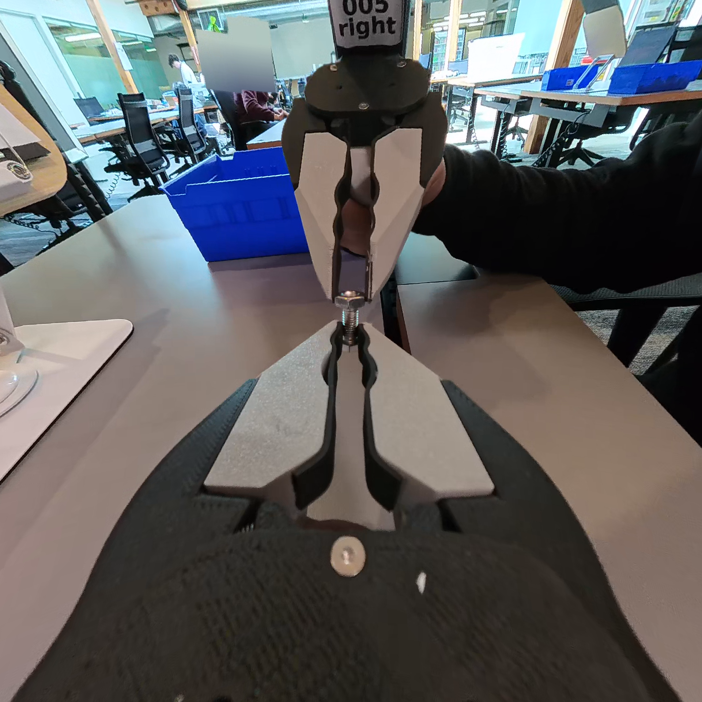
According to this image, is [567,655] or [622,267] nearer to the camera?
[567,655]

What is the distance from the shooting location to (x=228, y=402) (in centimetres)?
8.6

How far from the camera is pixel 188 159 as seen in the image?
411.4cm

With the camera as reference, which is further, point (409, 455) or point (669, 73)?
point (669, 73)

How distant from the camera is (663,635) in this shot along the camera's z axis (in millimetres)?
122

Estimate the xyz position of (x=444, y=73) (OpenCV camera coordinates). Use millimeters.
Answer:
(1476, -4364, 4634)

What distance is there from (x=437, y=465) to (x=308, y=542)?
0.110ft

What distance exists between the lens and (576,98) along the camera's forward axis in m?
1.696

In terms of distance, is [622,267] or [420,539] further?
[622,267]

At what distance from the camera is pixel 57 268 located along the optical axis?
461 mm

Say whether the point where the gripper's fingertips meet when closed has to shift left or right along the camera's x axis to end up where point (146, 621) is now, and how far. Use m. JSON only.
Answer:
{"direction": "left", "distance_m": 0.029}

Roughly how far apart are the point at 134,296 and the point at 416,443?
0.429 metres

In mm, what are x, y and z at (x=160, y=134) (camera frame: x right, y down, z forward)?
(-2375, -2704, 3676)

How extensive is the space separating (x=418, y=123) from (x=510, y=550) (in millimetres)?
194

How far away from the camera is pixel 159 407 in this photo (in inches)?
9.30

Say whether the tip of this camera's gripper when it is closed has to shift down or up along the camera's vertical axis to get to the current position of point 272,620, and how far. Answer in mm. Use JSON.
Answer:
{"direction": "down", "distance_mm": 54}

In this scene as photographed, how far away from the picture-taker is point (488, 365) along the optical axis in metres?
0.239

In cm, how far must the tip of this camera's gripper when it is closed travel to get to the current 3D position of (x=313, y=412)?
7.7

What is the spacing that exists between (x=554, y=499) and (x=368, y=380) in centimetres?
5.9

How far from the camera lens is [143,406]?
0.240 meters

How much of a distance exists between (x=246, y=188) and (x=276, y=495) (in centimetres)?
38.3

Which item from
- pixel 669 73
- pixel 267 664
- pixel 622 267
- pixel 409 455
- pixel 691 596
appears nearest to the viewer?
pixel 267 664

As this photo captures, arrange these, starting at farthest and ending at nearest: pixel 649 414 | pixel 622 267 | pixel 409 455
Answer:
pixel 622 267 → pixel 649 414 → pixel 409 455

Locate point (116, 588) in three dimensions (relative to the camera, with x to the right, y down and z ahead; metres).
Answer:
(-0.039, 0.040, 0.049)

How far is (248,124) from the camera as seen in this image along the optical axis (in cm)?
253.8

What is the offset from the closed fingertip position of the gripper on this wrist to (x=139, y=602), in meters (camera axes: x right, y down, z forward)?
(-0.032, 0.053, -0.108)

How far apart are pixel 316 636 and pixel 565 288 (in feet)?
1.485
